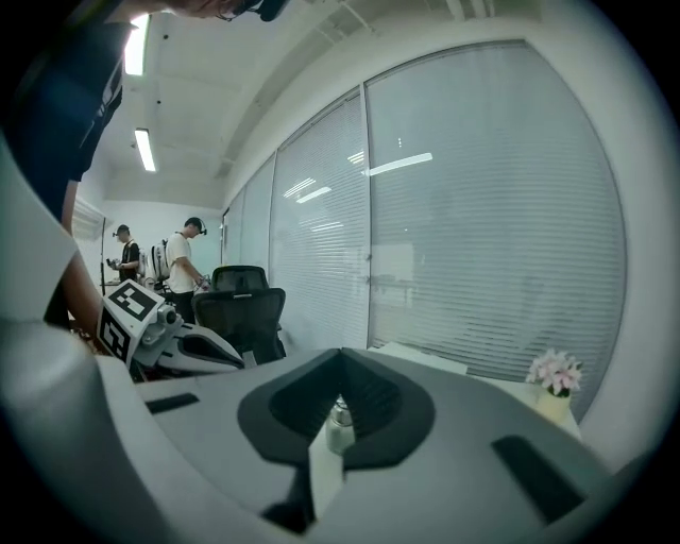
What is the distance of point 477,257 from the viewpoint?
0.427 metres

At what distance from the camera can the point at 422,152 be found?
1.702ft

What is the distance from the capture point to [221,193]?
3.121 m

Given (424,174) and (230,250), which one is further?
(230,250)

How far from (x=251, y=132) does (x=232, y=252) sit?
2097mm

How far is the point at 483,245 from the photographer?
0.411 m

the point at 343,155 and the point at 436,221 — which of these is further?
the point at 343,155

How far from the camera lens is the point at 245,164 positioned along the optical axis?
2005 mm

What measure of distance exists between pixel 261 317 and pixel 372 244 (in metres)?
0.716

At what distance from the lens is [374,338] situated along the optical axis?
0.714 metres

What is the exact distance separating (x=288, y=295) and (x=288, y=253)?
1.083 feet

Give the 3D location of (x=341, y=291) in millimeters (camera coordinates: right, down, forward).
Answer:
(7, 114, 844)

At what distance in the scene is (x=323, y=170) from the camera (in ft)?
2.972

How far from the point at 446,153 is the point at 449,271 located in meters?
0.444

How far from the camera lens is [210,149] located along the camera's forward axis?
205.8 cm

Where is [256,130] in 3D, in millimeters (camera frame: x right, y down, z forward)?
(-1317, -2207, 1871)

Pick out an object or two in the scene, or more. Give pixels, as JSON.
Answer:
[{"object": "cup", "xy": [338, 422]}]

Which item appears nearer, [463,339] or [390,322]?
[463,339]
